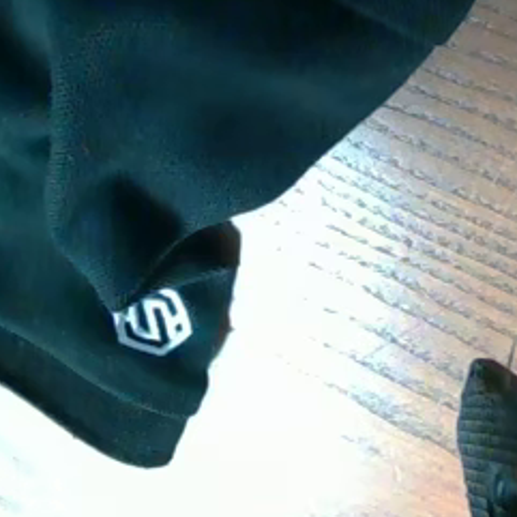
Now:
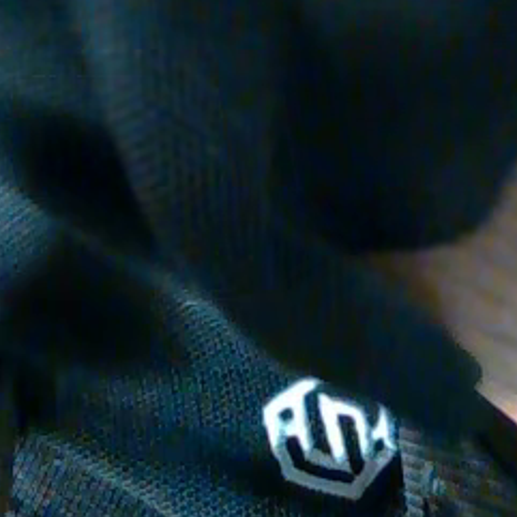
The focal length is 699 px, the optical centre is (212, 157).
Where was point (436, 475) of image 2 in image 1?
on the gripper
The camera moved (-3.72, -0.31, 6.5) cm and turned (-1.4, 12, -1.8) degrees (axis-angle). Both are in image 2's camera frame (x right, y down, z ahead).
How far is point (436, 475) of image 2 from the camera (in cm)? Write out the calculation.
Same point in image 1: it moves with the camera, so can't triangulate
Estimated depth ≈ 8.2 cm
